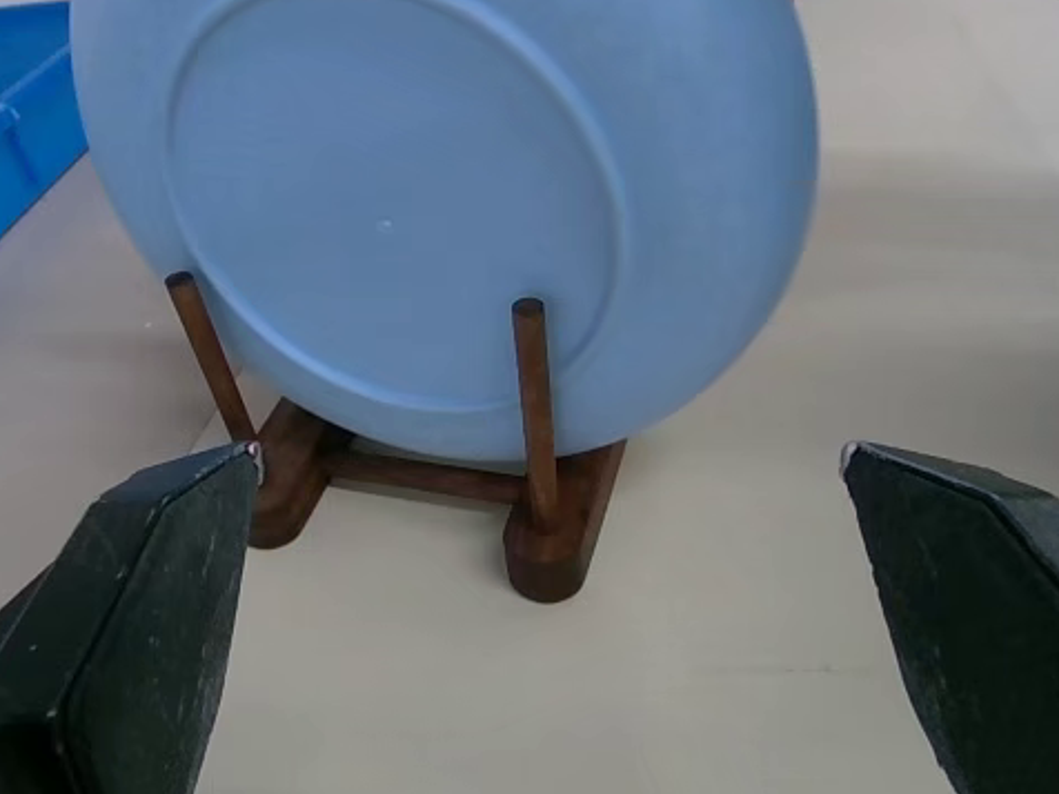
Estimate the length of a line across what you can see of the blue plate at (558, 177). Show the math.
Real size ≈ 17.5 cm
Edges: (103, 177), (815, 177)
Size in pixels = 815 − 103 = 712 px
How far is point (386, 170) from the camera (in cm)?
19.5
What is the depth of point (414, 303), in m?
0.218
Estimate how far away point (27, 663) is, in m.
0.061
